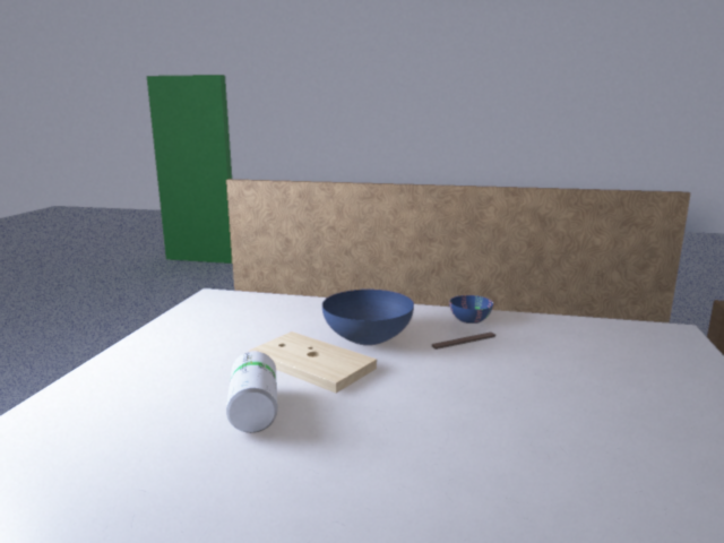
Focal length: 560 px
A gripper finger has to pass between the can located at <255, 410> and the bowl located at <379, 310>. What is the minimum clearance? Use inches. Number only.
6
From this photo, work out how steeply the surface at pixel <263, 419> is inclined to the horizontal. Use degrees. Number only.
89
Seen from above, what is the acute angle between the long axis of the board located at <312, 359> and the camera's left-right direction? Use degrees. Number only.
38
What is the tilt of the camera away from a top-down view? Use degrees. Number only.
73
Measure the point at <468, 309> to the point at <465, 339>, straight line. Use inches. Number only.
3
